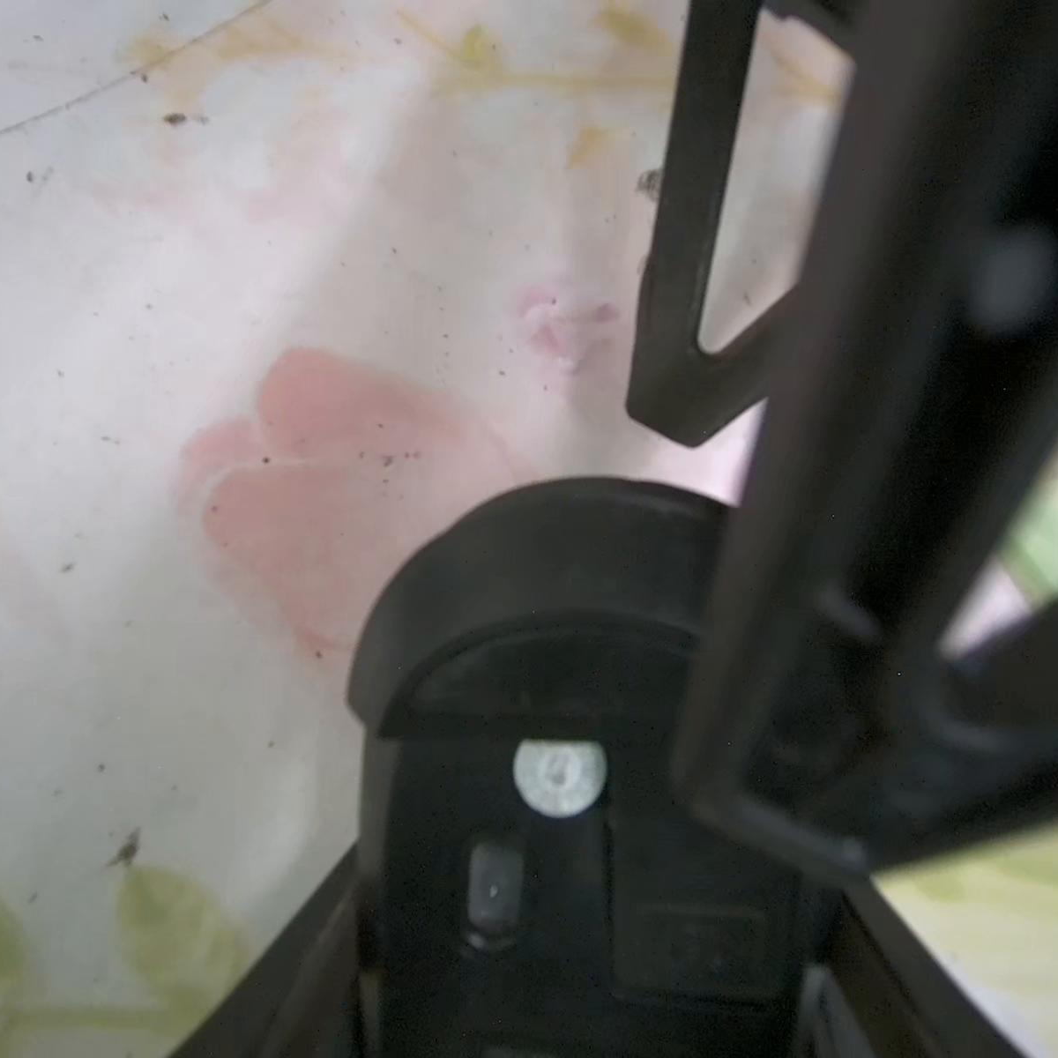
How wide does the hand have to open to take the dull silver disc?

0.010 m.

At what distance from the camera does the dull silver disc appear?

0.065 m.

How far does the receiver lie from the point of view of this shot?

0.066 m.

